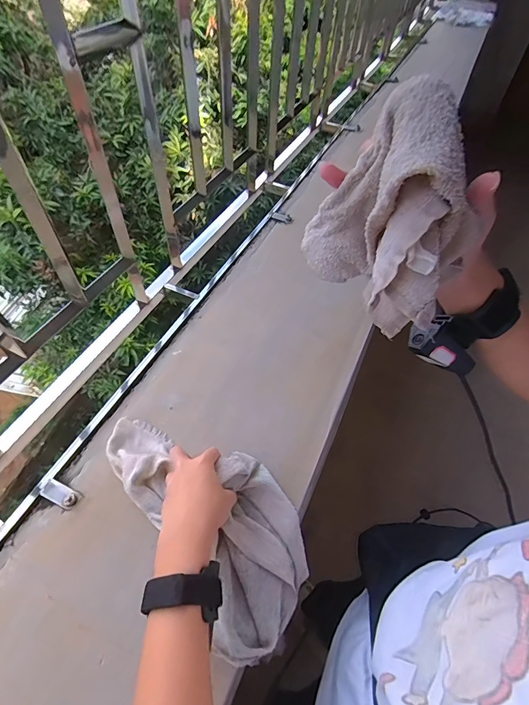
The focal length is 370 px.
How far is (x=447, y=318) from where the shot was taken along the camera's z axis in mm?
354

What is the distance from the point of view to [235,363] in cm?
55.1

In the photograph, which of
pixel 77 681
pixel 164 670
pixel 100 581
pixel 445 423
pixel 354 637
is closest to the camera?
pixel 164 670

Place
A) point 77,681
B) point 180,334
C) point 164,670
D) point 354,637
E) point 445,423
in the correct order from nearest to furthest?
point 164,670 < point 77,681 < point 354,637 < point 180,334 < point 445,423

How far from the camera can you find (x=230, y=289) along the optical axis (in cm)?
66.1

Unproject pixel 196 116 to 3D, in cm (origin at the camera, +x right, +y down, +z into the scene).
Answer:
(-10.9, -37.8, 58.2)

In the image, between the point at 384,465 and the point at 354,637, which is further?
the point at 384,465

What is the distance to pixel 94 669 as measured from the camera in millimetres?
340

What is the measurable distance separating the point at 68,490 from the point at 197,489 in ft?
0.65

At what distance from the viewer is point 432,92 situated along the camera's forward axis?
0.684 feet

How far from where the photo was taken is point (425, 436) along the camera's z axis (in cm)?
135.2

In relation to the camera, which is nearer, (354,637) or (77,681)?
(77,681)

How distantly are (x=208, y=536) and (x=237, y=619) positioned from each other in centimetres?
11.2

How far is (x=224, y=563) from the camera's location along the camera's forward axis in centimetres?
38.4

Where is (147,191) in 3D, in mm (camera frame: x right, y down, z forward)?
(-187, -256, 577)

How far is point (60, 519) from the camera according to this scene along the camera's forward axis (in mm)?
419

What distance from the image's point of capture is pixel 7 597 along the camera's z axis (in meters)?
0.37

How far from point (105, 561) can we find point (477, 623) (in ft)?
1.16

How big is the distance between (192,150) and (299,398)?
1.475 ft

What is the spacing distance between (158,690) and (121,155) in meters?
0.61

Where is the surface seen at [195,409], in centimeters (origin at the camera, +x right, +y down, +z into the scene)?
(-9.7, 8.0, 51.4)

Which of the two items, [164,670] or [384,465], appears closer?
[164,670]

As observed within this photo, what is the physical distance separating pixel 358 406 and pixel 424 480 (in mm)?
372
